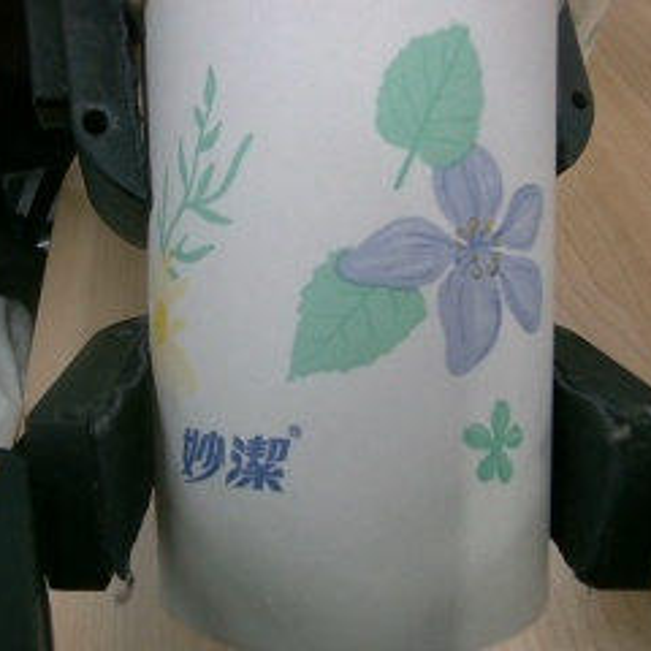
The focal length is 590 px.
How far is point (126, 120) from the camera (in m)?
0.111
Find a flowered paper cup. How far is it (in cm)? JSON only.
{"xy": [351, 115], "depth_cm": 6.6}
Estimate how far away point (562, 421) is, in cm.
7.9
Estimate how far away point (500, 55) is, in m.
0.068
